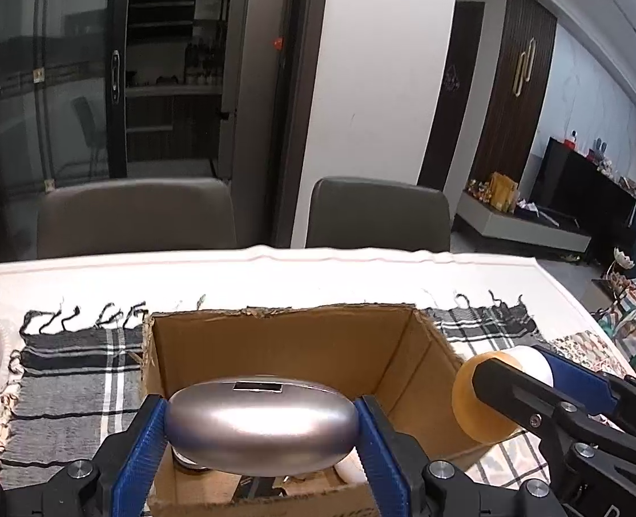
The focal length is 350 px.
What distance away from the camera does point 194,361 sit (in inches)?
10.40

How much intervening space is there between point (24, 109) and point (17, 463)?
1.443 metres

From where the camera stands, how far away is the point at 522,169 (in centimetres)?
276.0

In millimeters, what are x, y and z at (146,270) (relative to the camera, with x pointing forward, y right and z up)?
(515, -273, -14)

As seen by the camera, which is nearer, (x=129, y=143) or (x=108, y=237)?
(x=108, y=237)

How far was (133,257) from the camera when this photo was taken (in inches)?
21.30

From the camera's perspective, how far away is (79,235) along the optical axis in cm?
51.7

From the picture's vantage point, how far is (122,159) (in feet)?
4.104

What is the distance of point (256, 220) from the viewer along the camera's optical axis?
176.8cm

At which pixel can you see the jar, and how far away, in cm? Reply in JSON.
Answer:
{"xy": [466, 403], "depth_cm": 13.8}

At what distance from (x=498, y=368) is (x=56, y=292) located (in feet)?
1.849

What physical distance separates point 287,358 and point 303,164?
1244 millimetres

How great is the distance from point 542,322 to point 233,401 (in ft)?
2.432

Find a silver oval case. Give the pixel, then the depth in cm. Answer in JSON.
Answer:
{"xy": [260, 428], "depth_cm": 8.9}

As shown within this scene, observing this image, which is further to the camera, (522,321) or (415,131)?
(415,131)

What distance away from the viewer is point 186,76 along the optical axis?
2943 mm

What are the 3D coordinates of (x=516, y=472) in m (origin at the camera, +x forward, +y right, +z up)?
(0.327, 0.264, -0.246)

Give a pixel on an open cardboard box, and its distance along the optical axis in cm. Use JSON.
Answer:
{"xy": [304, 340], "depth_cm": 28.9}

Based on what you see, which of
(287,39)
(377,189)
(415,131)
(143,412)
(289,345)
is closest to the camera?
(143,412)

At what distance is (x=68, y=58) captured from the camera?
3.110 feet
